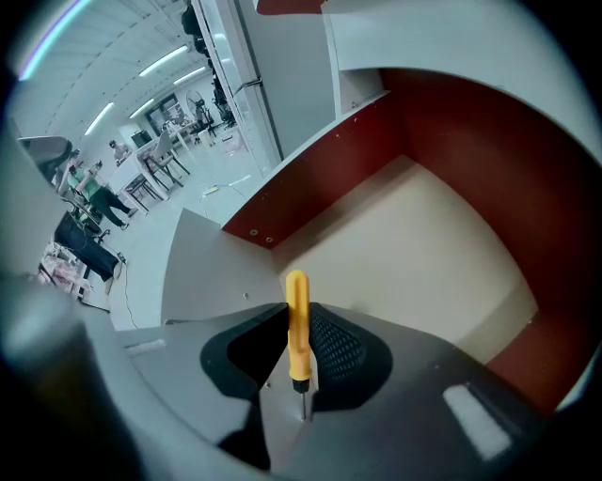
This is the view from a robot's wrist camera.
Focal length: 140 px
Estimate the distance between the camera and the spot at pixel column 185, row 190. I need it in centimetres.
153.9 cm

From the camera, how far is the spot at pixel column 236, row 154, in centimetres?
178.8 cm

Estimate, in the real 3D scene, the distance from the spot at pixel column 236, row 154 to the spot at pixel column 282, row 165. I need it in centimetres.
214.7 cm

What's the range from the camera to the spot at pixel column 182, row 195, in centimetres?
147.3 cm

